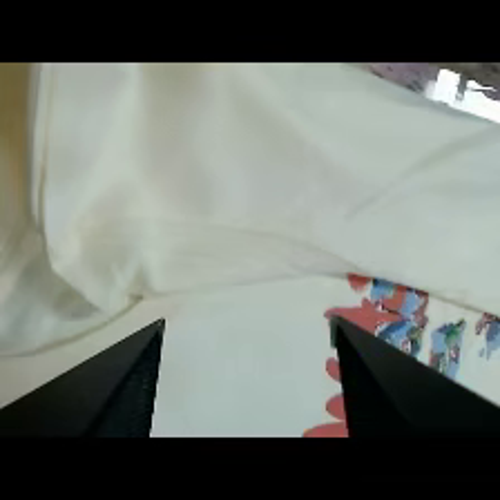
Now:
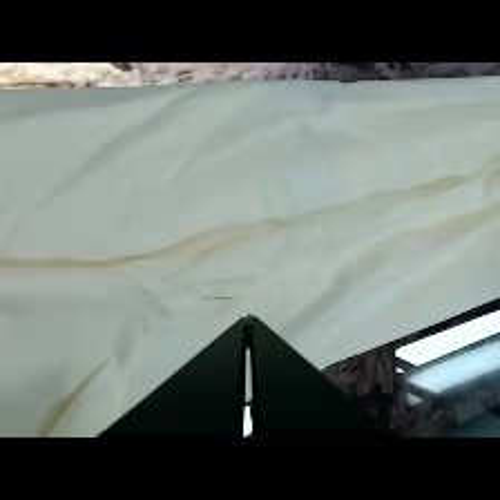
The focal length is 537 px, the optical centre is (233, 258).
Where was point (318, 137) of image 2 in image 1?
out of view
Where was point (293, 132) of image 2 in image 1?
out of view
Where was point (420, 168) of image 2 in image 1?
out of view
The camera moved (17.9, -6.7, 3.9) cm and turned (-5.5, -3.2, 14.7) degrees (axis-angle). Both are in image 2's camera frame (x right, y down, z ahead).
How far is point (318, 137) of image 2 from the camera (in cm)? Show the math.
In image 1: out of view, so can't triangulate
Depth by eye ~ 36.9 cm
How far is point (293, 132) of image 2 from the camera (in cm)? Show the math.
In image 1: out of view, so can't triangulate
Depth by eye ~ 35.9 cm
